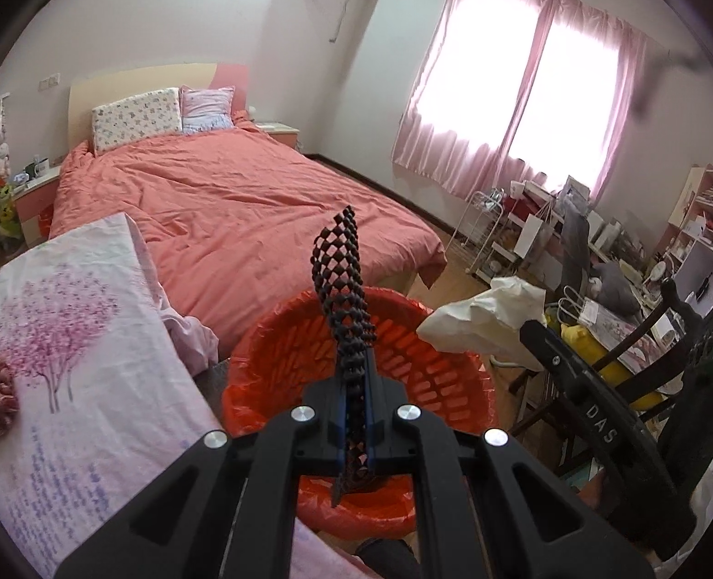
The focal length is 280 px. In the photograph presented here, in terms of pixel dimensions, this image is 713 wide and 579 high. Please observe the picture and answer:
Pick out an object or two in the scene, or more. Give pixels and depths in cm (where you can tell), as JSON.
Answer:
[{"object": "orange trash basket", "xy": [284, 350], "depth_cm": 32.7}, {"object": "black-and-white checkered wrapper", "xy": [341, 277]}, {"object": "salmon cover", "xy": [229, 213], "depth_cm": 87.2}, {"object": "tissue", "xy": [486, 313], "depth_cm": 16.2}, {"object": "floral pink cloth", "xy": [83, 359]}, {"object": "dark chair", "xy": [669, 368]}]

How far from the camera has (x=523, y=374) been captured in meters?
1.165

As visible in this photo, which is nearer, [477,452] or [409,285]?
[477,452]

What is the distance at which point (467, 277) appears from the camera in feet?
6.271

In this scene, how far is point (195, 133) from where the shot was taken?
1474 mm

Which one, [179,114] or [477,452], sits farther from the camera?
[179,114]

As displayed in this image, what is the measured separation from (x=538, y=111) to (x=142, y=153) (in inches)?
104.21

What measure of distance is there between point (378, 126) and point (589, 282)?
2.302 m

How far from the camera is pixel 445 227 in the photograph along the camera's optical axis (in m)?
2.387

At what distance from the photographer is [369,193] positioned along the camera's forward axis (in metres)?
1.268

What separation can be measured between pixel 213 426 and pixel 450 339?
180 mm

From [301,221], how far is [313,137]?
2.404 m

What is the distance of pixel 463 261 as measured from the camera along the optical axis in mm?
2070

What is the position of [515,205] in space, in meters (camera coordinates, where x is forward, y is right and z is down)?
(1.580, 1.040, -0.551)

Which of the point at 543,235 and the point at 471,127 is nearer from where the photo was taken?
the point at 543,235

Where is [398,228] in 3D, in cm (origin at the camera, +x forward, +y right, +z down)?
(108.3, 16.4, -23.9)

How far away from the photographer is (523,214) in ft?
5.130

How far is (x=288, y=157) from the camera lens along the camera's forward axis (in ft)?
4.739
